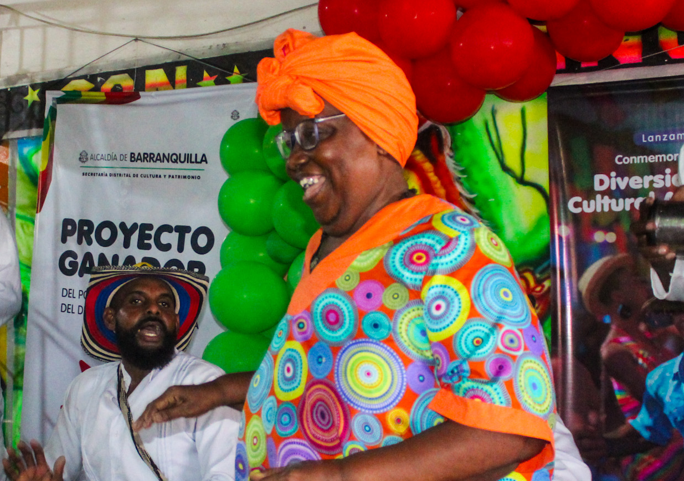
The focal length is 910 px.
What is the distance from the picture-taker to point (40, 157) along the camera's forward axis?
5248 mm

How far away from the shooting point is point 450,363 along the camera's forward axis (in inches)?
56.7

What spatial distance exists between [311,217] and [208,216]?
3.97ft

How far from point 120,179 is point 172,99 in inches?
20.0

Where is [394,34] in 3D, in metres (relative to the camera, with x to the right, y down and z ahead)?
(0.18, -0.72, 3.22)

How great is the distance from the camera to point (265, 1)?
15.5 ft

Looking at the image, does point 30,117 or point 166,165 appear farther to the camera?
point 30,117

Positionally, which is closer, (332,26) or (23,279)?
(332,26)

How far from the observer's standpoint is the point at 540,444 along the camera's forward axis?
1.42m

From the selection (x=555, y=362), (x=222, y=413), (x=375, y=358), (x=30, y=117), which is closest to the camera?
(x=375, y=358)

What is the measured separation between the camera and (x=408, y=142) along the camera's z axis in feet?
5.86

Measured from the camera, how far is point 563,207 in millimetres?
3702

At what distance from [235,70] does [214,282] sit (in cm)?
138

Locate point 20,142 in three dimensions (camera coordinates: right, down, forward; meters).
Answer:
(-1.92, -0.58, 5.42)

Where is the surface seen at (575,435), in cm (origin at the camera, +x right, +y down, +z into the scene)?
(93, 78, 362)

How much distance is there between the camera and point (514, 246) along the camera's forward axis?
3.82m

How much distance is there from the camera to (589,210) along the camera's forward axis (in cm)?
366

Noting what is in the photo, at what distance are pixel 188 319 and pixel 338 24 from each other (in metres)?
1.28

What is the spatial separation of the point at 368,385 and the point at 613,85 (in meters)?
2.58

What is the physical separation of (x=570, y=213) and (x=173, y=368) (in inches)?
66.4

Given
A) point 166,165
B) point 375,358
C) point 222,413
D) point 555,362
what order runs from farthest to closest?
point 166,165 → point 555,362 → point 222,413 → point 375,358

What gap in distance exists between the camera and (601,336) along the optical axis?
11.8 ft

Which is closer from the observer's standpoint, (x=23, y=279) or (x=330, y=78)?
(x=330, y=78)
